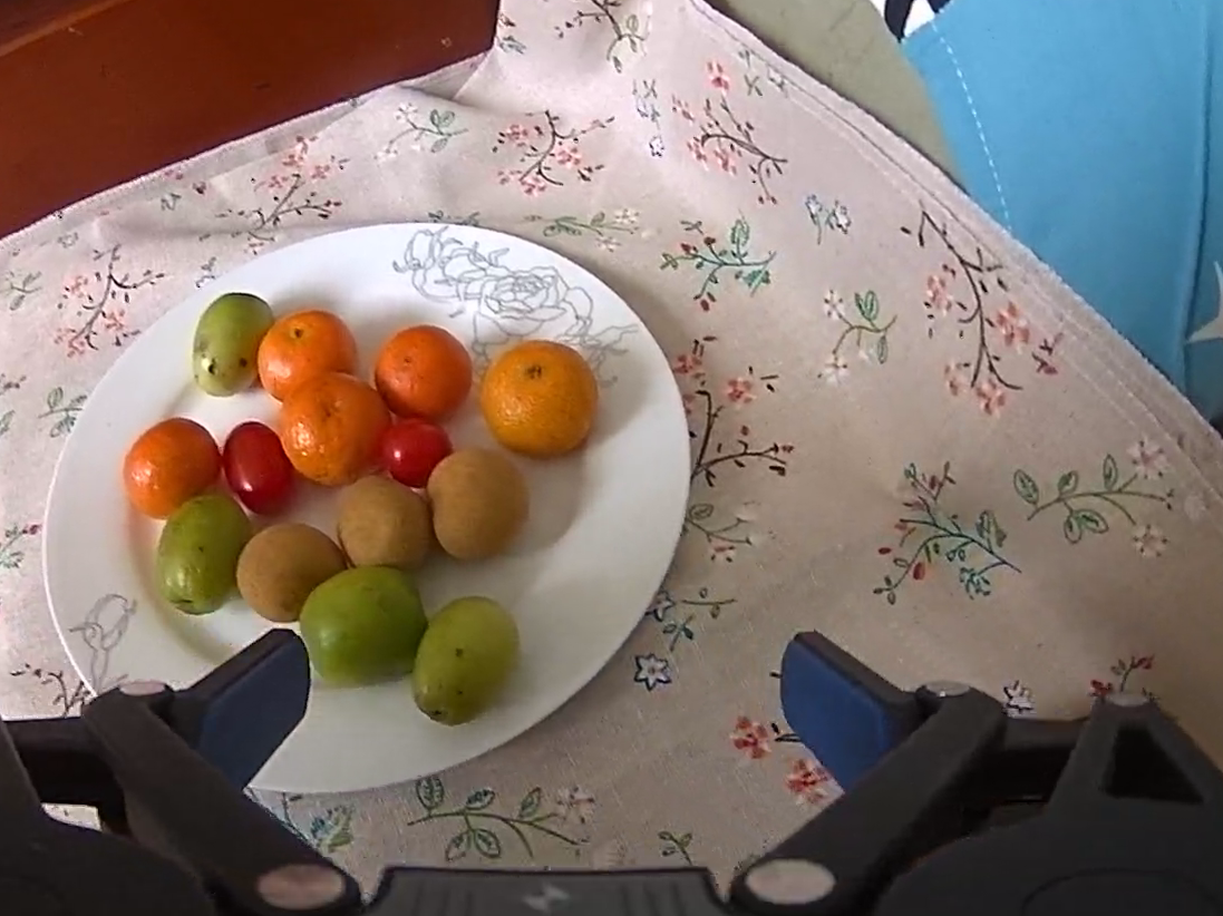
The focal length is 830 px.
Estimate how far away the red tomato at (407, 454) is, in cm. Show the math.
Real size ≈ 1.9 cm
Opposite edges: (391, 476), (432, 423)
Size in pixels = √((432 − 391)² + (476 − 423)²) = 67 px
Distance = focal length × real size / size in pixels = 830 × 1.9 / 67 = 23.5 cm
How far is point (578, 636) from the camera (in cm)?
20.7
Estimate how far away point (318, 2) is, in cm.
31.8
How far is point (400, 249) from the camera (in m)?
0.298
